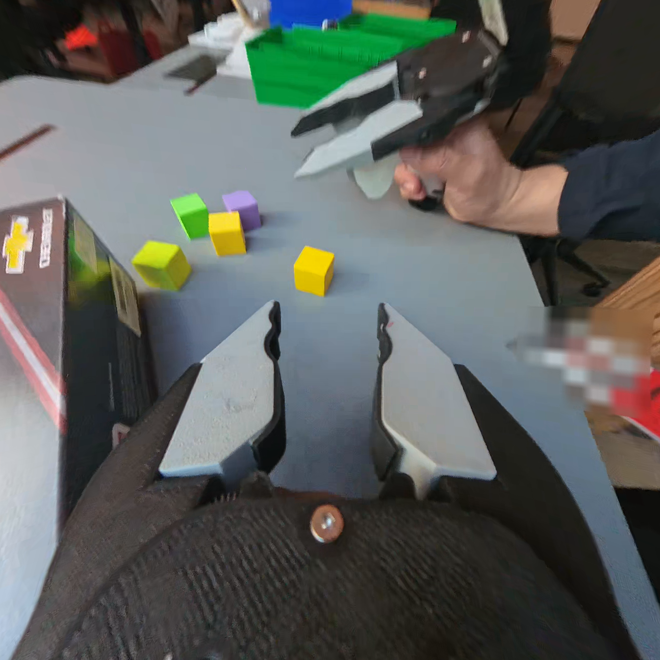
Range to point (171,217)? About 27.7 centimetres
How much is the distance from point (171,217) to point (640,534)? About 52.4 centimetres
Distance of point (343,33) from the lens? About 60.8 centimetres
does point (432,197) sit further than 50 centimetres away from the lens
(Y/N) N
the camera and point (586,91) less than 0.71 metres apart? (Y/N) N
